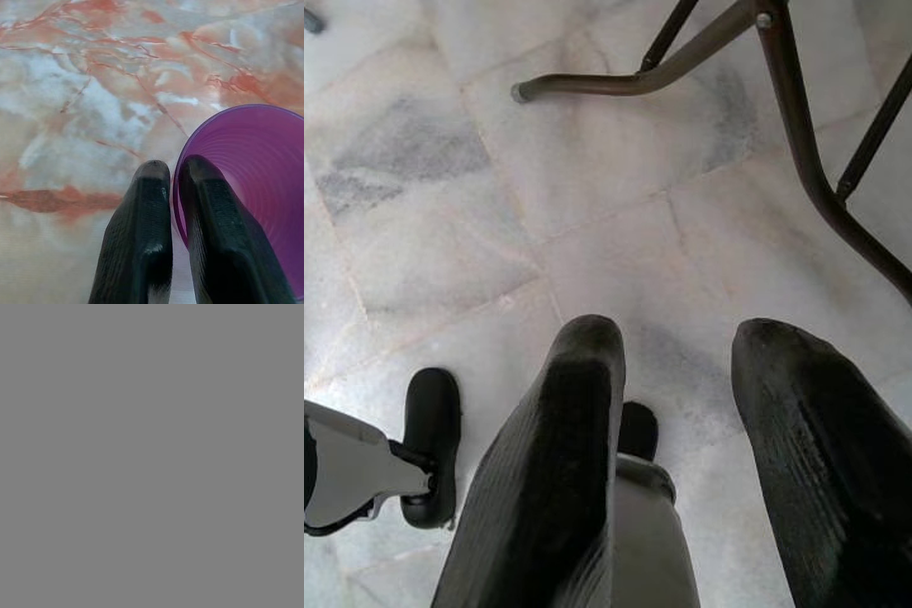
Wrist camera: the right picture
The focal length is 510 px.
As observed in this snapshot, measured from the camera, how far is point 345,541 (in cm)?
65.8

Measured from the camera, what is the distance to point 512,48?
0.756 meters

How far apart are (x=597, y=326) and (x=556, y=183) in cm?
64.4

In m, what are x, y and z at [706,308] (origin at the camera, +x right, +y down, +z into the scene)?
(0.126, 0.006, 0.665)

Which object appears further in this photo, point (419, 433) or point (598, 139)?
point (598, 139)

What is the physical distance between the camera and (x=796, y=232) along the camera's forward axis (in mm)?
670

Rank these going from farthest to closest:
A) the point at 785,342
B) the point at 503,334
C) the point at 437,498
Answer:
1. the point at 503,334
2. the point at 437,498
3. the point at 785,342

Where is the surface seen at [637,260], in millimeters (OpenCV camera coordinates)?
(39, -58, 682)

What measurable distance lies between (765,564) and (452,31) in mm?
857

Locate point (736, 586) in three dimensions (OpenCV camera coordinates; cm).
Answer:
(15.3, 33.6, 61.5)

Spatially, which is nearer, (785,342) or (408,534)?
(785,342)

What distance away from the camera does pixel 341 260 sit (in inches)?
28.46

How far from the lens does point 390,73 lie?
769mm

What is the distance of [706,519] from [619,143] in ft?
1.657

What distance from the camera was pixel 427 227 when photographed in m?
0.717

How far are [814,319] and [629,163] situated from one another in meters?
0.321

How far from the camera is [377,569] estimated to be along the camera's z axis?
0.649 meters

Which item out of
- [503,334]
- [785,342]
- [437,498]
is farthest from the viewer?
[503,334]

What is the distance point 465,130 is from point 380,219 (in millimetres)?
177

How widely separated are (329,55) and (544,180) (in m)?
0.416

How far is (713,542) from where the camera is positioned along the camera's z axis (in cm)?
62.4

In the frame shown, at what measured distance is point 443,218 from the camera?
717mm
